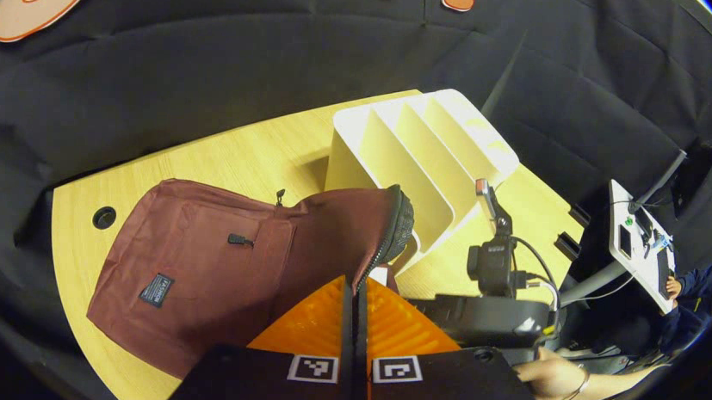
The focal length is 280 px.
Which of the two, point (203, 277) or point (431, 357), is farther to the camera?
point (203, 277)

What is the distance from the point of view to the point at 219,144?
20.63 inches

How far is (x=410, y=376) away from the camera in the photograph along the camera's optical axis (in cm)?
6.3

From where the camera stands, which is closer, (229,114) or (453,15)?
(229,114)

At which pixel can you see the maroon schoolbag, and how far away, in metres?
[204, 261], 0.278 metres

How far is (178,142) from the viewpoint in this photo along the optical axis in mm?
465

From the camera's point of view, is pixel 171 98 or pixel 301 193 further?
pixel 301 193

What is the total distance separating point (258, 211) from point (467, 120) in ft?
1.444

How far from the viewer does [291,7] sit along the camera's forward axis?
329mm

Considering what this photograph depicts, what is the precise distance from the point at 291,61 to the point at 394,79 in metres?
0.365

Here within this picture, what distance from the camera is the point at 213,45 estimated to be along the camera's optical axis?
318mm

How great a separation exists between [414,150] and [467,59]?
644 mm

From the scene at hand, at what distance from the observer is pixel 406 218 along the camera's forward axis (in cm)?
17.5

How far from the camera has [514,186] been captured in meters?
0.645

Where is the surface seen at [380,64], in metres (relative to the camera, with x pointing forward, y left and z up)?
(0.614, -0.066, 0.384)

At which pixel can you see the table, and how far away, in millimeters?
[213,157], 497 millimeters

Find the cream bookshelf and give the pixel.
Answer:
(417, 153)

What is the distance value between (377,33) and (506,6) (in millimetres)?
626

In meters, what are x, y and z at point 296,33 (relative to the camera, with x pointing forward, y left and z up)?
(0.388, 0.103, 0.327)

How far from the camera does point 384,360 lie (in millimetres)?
71
